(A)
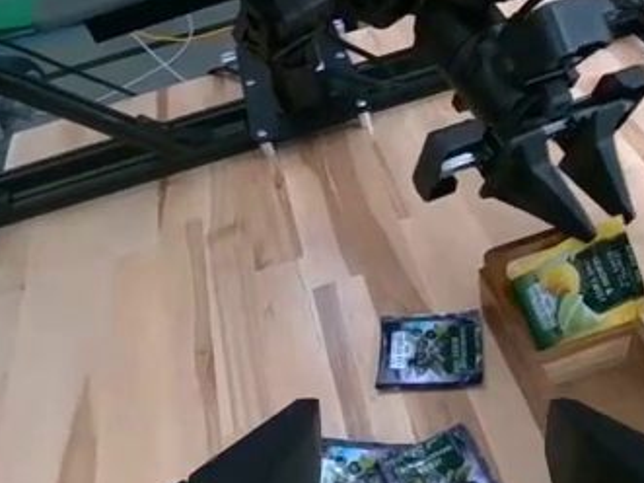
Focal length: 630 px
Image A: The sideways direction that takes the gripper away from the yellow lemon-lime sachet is left.
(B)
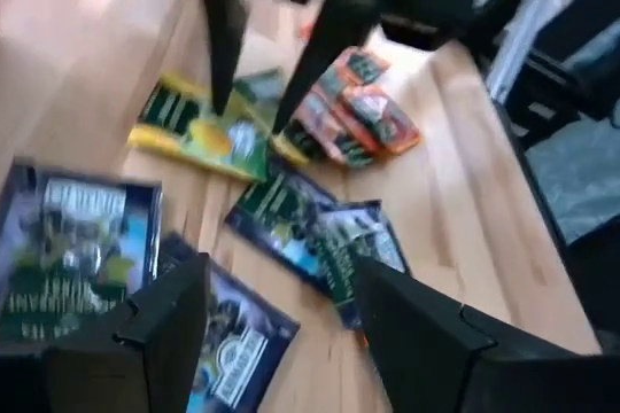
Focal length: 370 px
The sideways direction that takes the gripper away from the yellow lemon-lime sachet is right.
